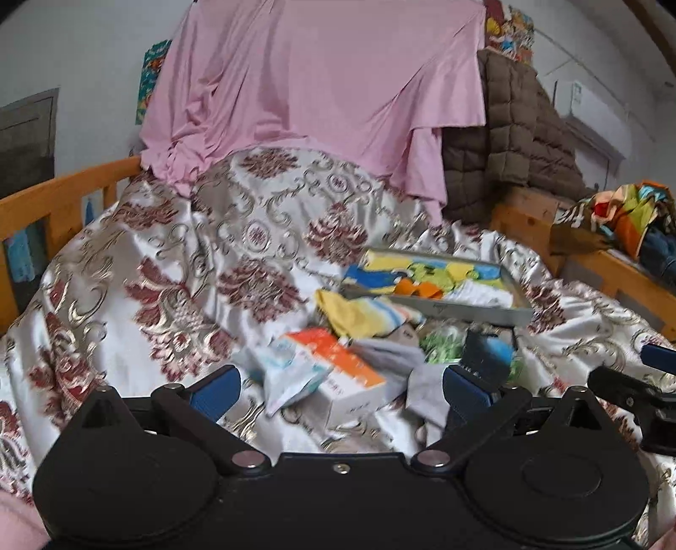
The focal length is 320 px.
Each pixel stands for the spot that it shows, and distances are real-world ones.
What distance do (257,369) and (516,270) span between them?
63.2 cm

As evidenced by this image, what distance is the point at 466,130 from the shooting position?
2.885 ft

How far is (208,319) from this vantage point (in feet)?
1.087

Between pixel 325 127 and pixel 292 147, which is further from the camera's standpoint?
pixel 325 127

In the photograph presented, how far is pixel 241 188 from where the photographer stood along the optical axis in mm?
715

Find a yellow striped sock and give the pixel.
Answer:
[368,315]

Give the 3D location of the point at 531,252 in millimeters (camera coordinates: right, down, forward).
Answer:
(479, -99, 697)

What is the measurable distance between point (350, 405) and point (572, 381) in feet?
1.148

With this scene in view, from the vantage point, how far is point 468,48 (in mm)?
808

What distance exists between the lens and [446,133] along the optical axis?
0.920 metres

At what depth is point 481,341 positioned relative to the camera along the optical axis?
0.380m

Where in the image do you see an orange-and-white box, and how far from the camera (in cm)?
(342, 368), 33.9 cm

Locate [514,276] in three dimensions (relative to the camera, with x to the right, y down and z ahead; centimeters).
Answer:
(39.8, -3.5, 65.7)

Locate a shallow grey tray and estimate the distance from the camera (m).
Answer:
(478, 315), 0.523 m

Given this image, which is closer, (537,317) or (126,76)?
(537,317)

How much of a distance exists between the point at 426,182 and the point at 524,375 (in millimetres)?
728

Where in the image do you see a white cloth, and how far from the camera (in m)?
[482,293], 0.555 m

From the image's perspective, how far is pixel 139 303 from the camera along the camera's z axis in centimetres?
29.1

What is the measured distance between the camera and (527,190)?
2.644 feet

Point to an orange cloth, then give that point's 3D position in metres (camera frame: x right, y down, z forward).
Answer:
[416, 289], at (0.131, -0.005, 0.548)

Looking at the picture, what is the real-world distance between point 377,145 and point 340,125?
165 mm

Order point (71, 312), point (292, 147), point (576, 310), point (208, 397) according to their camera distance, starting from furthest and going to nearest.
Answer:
point (292, 147), point (576, 310), point (71, 312), point (208, 397)
